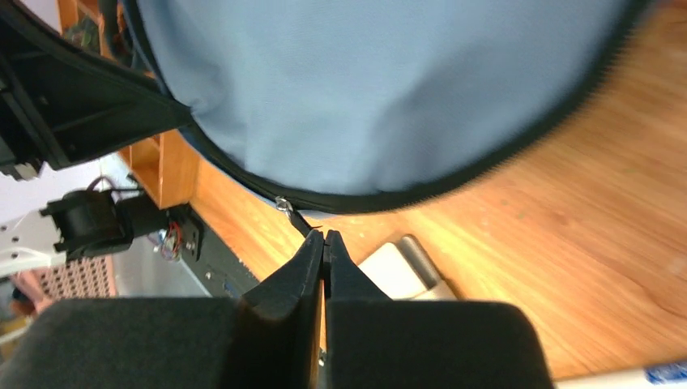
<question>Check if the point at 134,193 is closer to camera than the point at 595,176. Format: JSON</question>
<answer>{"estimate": false}</answer>
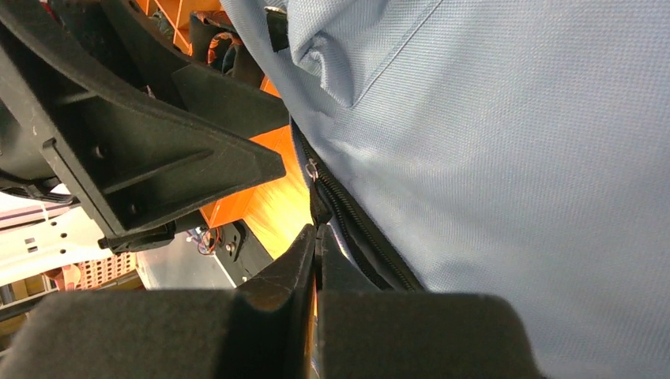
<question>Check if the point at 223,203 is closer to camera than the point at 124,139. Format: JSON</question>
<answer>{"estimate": false}</answer>
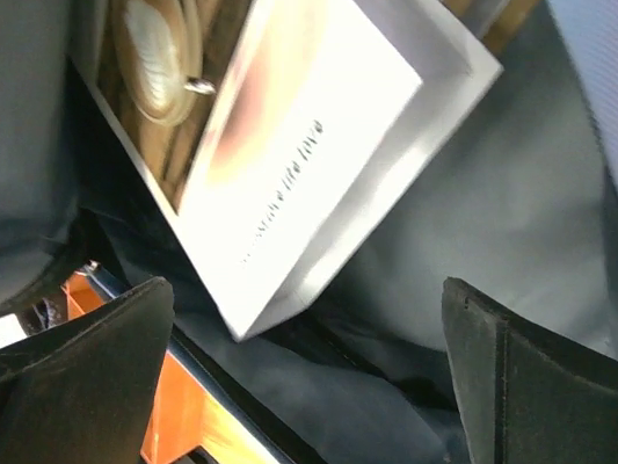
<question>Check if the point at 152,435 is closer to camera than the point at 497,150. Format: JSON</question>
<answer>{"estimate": false}</answer>
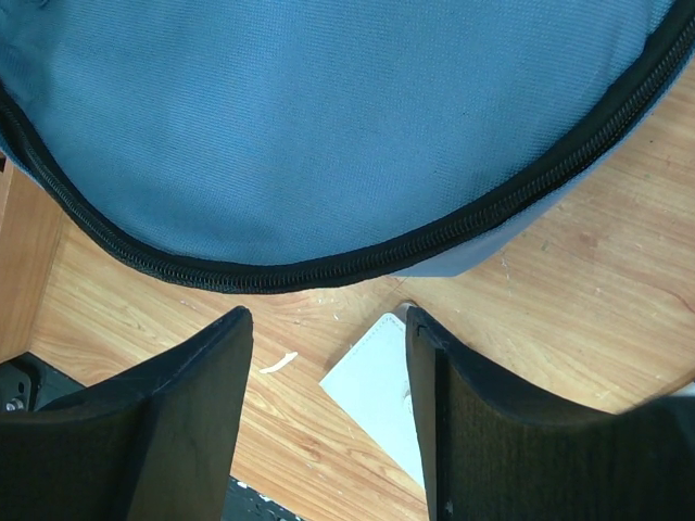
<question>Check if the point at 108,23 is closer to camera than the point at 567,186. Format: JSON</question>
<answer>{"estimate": false}</answer>
